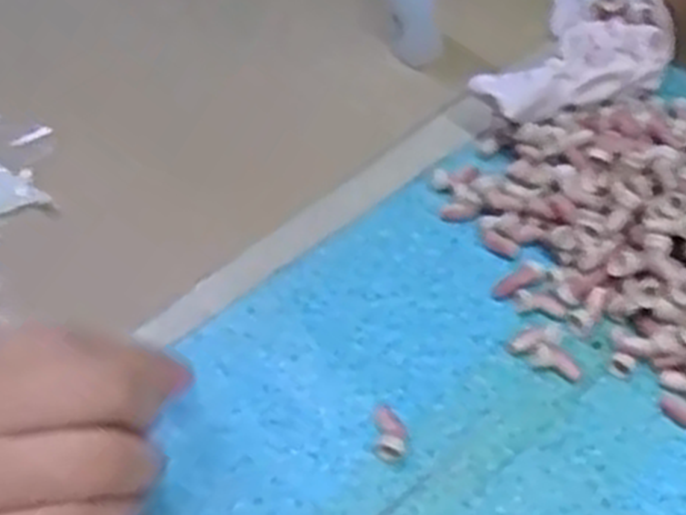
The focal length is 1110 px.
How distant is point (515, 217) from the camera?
0.43m

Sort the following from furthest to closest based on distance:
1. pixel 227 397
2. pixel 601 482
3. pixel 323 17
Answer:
pixel 323 17 > pixel 227 397 > pixel 601 482

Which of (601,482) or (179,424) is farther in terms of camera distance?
(179,424)

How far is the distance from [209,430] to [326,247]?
89mm

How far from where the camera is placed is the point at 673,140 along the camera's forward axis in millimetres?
440

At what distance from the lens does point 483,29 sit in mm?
525

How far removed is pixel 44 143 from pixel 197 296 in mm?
119

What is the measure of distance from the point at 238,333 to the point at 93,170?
11.9 centimetres

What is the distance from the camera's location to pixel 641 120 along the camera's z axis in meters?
0.44

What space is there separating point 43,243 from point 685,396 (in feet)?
0.88

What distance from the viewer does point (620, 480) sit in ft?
1.21

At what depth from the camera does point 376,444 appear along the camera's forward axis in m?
0.39

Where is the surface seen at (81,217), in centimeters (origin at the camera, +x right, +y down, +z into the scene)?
(-11.0, -1.8, 48.6)

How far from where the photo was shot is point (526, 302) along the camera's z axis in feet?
1.35

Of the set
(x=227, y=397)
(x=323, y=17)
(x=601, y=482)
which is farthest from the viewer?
(x=323, y=17)

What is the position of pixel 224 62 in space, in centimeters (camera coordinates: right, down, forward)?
(-5.6, -9.2, 52.8)

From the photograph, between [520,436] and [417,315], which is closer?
[520,436]

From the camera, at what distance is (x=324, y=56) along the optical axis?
0.53 metres

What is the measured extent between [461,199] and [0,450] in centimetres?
20.7

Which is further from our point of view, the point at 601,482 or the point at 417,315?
the point at 417,315

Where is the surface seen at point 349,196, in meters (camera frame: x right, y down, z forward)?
(0.003, -0.026, 0.478)

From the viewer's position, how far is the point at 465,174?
45.6cm

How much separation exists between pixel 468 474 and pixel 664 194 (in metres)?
0.13
